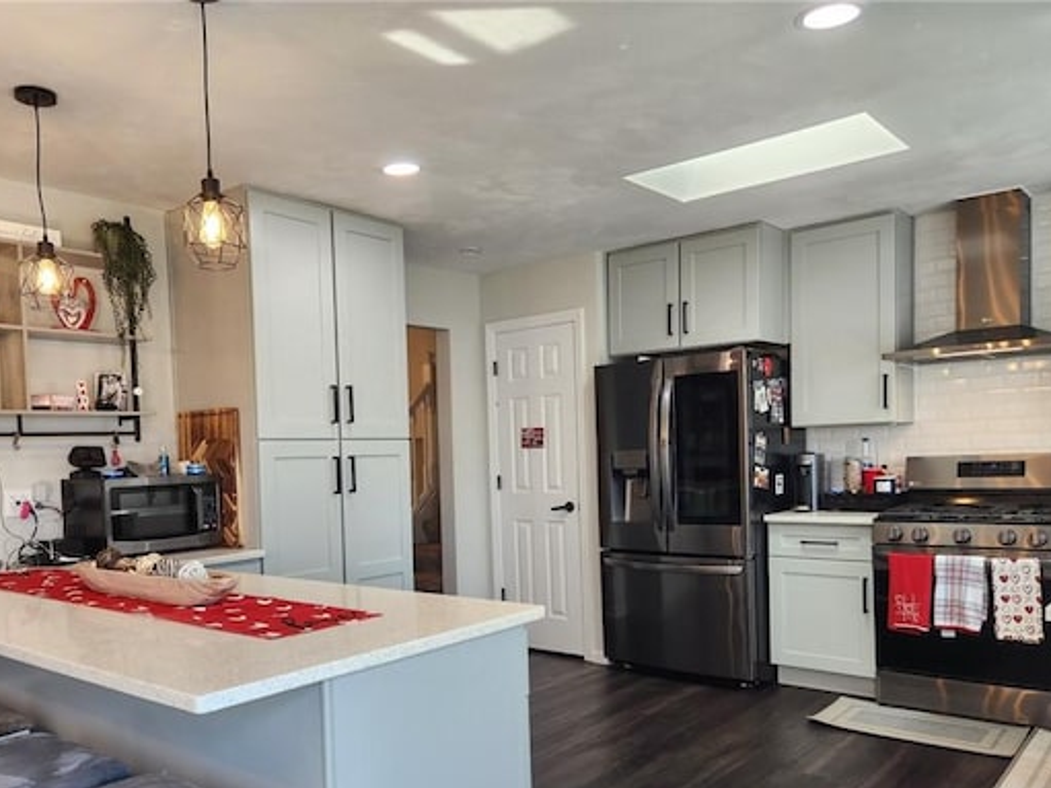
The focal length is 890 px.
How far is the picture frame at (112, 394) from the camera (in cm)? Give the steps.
Opposite edges: (110, 372), (110, 411)
Actual span ≈ 16.3 cm
Span in the image = 411 − 372 = 39 px
Distance = focal length × actual span ÷ span in the image = 890 × 16.3 ÷ 39 = 372.0 cm
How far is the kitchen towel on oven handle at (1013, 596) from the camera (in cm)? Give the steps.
Opposite edges: (1018, 557), (1024, 643)
Actual span ≈ 35.4 cm
Span in the image = √((1024 − 1018)² + (643 − 557)²) = 86 px
Distance = focal length × actual span ÷ span in the image = 890 × 35.4 ÷ 86 = 366.3 cm
